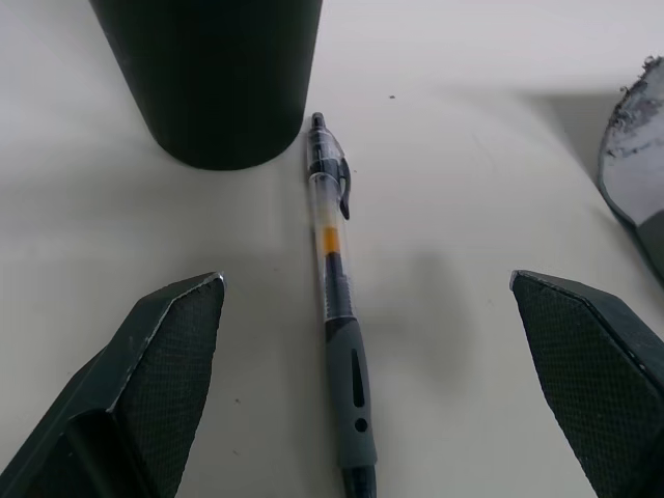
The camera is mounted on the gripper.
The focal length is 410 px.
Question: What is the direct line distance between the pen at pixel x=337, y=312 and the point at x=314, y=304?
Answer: Around 0.010 m

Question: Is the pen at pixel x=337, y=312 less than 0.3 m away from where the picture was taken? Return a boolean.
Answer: True

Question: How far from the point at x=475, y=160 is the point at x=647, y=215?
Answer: Around 0.072 m

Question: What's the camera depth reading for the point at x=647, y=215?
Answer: Around 0.163 m

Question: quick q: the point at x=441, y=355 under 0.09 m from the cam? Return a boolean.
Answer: False

